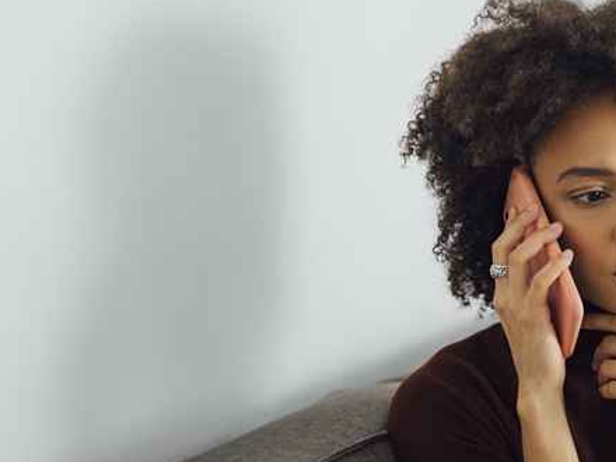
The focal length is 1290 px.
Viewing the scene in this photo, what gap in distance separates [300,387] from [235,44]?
42 cm

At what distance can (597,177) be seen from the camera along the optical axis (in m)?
1.17

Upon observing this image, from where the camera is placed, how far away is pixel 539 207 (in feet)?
3.94

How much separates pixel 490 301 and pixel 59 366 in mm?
447

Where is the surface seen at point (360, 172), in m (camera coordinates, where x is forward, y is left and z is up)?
(1.57, -0.06, 0.07)

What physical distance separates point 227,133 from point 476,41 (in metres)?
0.29

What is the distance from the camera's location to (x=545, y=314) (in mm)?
1184

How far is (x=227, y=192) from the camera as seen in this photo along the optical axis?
54.2 inches

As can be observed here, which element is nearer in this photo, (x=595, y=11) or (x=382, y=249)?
(x=595, y=11)

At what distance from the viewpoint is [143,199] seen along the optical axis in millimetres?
1282

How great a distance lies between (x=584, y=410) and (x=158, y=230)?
18.1 inches

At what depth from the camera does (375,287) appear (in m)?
1.63

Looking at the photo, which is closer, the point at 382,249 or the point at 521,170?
the point at 521,170

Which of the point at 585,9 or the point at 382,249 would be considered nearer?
the point at 585,9

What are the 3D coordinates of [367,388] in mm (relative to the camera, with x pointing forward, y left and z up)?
(1411, -65, -173)

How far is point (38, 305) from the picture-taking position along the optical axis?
119 cm

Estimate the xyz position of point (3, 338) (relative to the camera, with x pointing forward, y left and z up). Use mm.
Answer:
(1163, 272, -96)

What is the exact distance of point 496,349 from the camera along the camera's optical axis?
1.29 meters

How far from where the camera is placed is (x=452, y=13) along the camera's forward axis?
1.69m

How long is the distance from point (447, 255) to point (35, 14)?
1.58ft

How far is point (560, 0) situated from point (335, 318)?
52cm
